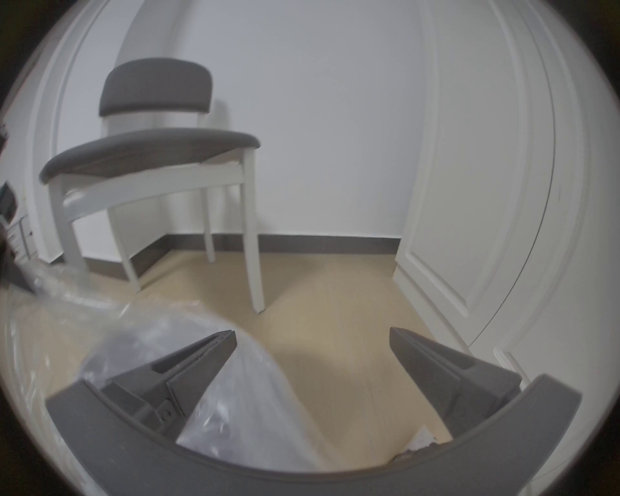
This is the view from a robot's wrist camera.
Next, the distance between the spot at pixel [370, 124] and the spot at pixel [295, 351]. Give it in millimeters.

822 millimetres

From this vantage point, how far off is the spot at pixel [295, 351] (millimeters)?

357 millimetres

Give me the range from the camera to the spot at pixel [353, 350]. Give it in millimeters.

364 millimetres

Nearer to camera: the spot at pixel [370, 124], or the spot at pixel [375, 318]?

the spot at pixel [375, 318]

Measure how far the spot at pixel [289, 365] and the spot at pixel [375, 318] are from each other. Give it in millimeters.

281 millimetres

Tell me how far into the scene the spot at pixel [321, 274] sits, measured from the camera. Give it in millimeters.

653 millimetres

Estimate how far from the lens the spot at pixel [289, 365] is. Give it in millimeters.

324 millimetres

